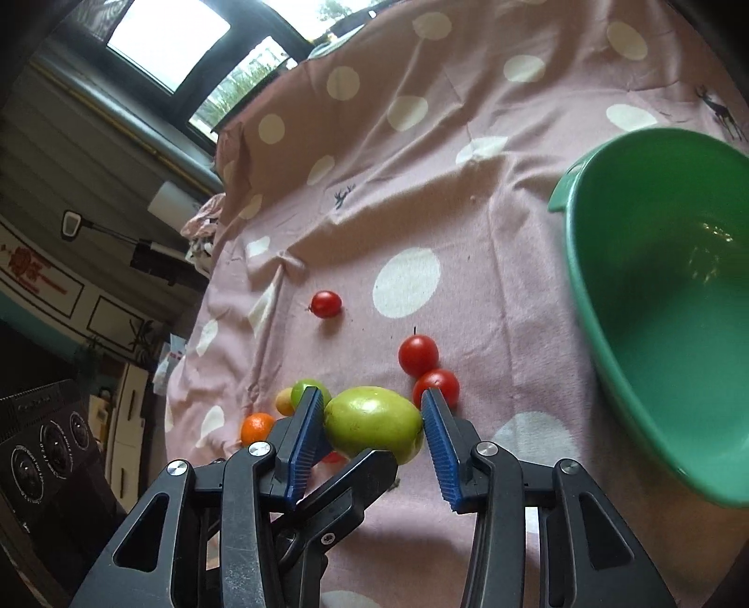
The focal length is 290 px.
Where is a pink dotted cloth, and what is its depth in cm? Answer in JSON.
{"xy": [393, 174], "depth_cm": 31.5}
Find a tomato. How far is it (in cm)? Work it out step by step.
Location: (417, 353)
Edge pixels: (399, 364), (436, 344)
Size in the image = √((436 − 399)² + (364 − 344)²) = 42 px
Physical size ≈ 2.8 cm
Distance = focal length × physical size ÷ size in the image = 290 × 2.8 ÷ 42 = 19.3 cm
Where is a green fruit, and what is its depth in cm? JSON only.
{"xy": [365, 416], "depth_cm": 10.5}
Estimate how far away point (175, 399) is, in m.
0.410
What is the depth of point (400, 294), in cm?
24.9
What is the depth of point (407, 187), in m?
0.263
